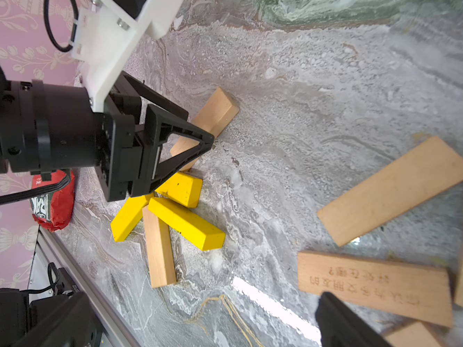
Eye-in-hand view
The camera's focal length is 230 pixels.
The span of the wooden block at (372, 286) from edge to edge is 27 mm.
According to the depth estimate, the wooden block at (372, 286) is 136 mm from the camera.
